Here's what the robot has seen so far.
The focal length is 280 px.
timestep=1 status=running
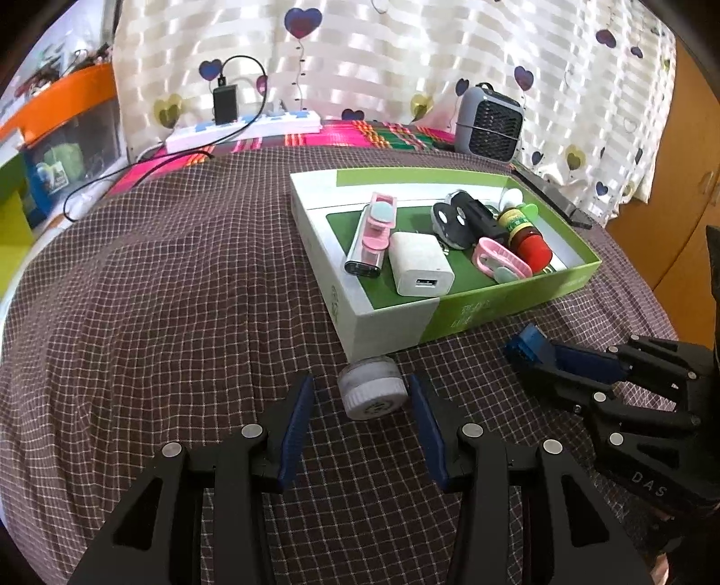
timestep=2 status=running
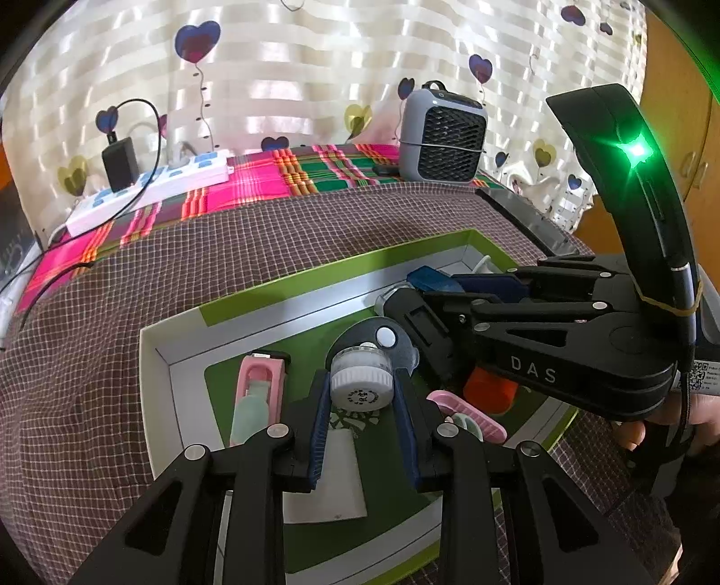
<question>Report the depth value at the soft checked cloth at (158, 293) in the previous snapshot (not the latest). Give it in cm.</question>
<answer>14.4 centimeters from the camera.</answer>
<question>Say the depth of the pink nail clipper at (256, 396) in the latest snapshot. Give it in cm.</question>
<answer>10.1 centimeters or so.</answer>
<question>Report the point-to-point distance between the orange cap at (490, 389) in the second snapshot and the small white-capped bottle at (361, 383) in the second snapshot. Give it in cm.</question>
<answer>6.4 centimeters or so.</answer>
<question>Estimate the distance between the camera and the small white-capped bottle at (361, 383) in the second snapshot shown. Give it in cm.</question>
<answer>I'd estimate 10.4 centimeters.</answer>
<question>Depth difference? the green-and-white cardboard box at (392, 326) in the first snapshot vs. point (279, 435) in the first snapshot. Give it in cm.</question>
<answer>Looks like 4.0 centimeters.</answer>
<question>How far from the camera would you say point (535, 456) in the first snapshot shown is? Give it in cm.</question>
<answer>I'd estimate 6.3 centimeters.</answer>
